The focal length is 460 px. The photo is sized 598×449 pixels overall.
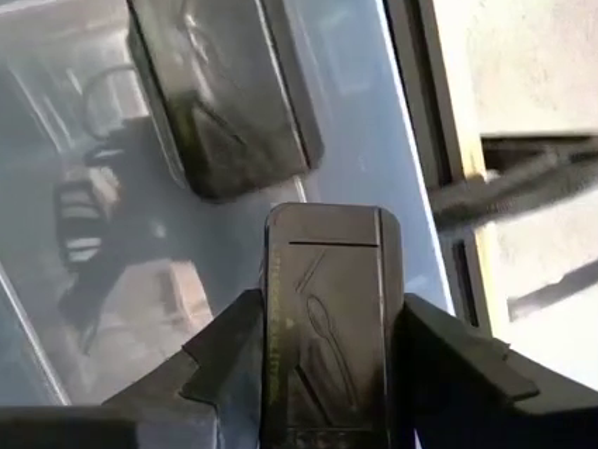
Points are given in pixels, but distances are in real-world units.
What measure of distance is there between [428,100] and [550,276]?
1306mm

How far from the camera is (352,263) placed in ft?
0.31

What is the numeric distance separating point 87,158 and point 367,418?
0.13 meters

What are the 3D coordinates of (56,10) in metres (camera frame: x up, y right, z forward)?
(0.071, -0.081, 0.150)

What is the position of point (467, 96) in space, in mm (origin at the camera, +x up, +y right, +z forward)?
(52, 69, 189)

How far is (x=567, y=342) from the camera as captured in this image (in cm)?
135.6

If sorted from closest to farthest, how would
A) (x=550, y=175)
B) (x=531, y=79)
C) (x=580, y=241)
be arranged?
(x=550, y=175)
(x=531, y=79)
(x=580, y=241)

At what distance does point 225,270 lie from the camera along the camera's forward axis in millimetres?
181

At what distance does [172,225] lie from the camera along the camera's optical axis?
0.17m

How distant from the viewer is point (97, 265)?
0.17 metres

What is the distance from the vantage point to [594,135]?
8.09 inches

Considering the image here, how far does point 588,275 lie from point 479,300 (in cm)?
136.8

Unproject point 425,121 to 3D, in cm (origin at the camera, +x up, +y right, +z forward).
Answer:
(4.1, 5.1, 18.6)

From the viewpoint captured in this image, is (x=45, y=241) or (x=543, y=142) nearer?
(x=45, y=241)

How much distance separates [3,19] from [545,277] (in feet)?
4.62

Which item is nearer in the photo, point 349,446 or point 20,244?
point 349,446

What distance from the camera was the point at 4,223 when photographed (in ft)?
0.51

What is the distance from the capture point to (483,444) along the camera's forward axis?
0.06 metres

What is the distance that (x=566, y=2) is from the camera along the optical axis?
1.18 metres

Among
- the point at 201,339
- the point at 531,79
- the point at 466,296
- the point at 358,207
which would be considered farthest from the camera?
the point at 531,79

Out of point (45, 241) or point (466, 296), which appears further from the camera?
point (466, 296)

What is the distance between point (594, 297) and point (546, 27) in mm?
782
